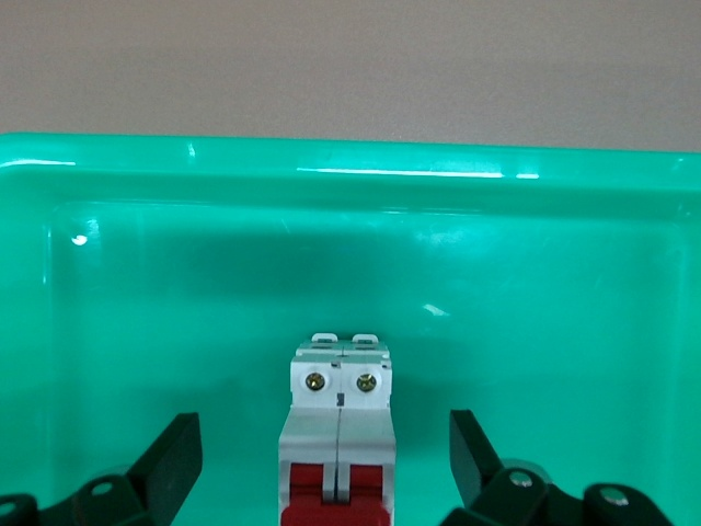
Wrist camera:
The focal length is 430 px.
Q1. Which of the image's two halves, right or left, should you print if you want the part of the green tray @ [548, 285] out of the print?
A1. left

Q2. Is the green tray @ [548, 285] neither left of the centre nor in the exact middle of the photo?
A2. yes

